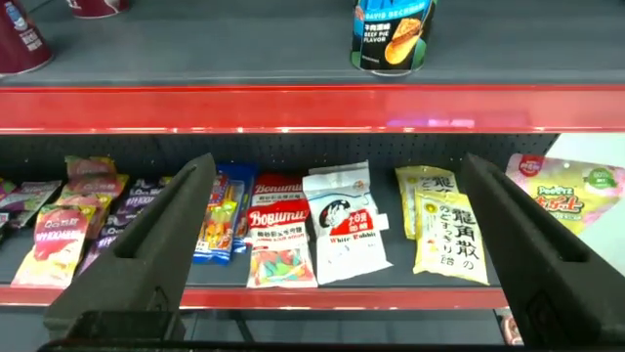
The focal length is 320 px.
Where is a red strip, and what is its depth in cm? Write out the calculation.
Pixel: (312, 108)
Opposite edges: (312, 86), (312, 132)
Size in the image = 132 - 86 = 46 px
Actual size ~ 3.8 cm
Distance from the camera = focal length * actual size / size in the image = 320 * 3.8 / 46 = 26.4 cm
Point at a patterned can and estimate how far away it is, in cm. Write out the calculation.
Pixel: (393, 35)
Opposite edges: (353, 32), (428, 40)
Size in the image = sqrt((428 - 353)**2 + (40 - 32)**2) = 75 px
Actual size ~ 6.1 cm
Distance from the camera = focal length * actual size / size in the image = 320 * 6.1 / 75 = 26.0 cm
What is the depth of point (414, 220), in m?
0.658
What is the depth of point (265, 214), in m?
0.636
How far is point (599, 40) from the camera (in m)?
0.317
